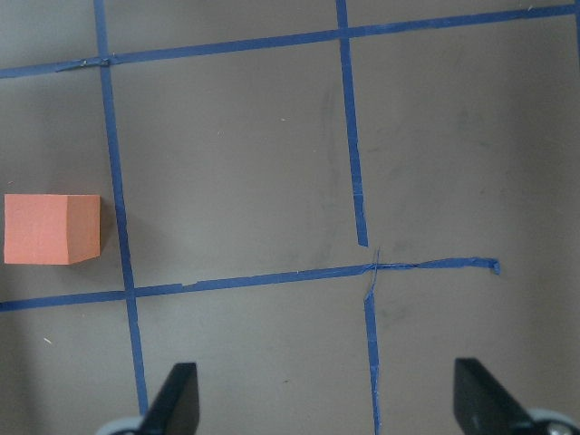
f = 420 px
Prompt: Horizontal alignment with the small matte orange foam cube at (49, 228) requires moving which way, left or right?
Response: left

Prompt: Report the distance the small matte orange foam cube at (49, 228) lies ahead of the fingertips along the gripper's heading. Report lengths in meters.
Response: 0.212

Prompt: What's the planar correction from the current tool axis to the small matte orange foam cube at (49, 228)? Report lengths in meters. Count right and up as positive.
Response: -0.228, 0.027

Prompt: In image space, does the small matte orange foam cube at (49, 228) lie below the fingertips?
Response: no

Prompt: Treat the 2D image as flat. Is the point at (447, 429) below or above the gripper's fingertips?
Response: below

